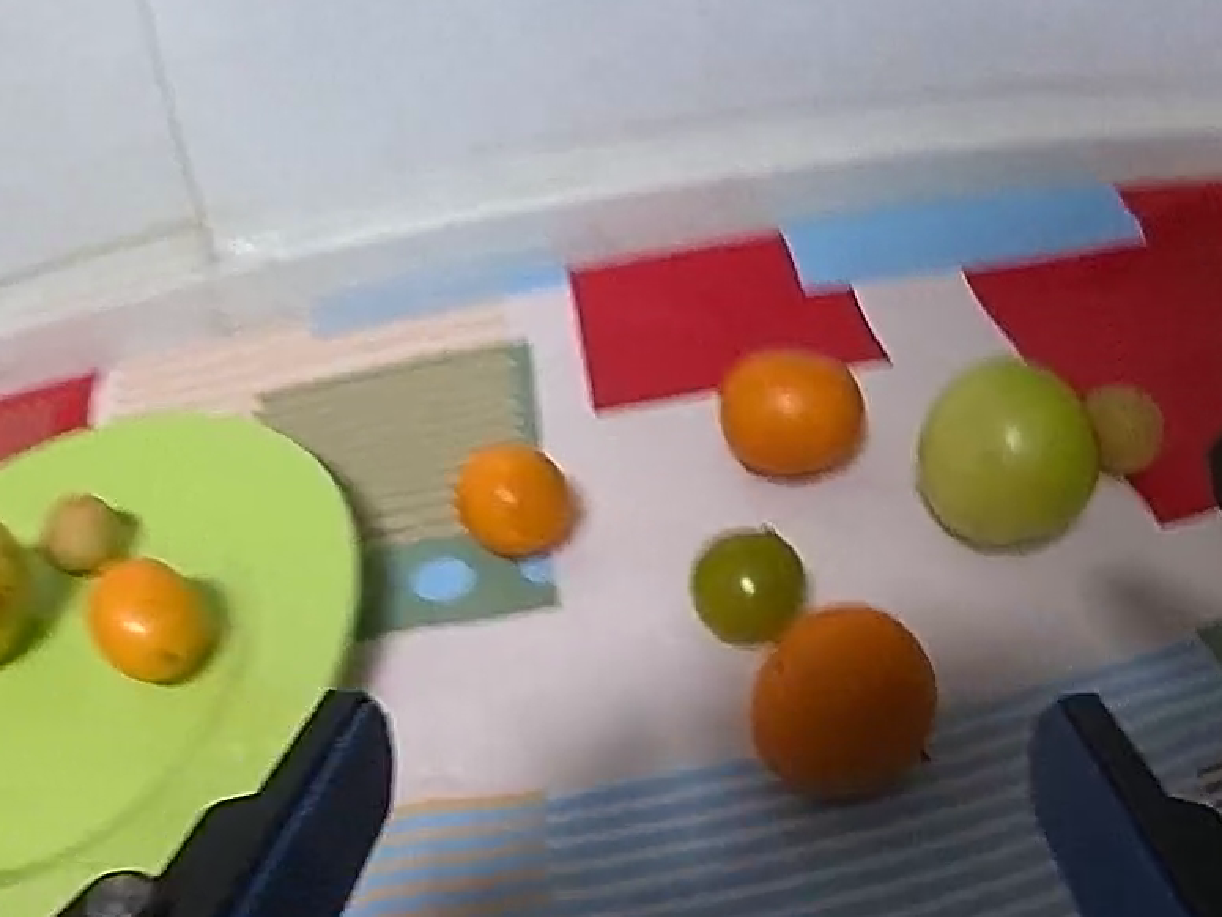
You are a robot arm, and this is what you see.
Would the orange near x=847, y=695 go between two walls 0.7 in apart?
No.
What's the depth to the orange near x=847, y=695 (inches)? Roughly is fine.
The range from the camera to the orange near x=847, y=695 is 7 in.
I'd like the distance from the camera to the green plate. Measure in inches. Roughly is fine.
The distance from the camera to the green plate comes out to 8 in.
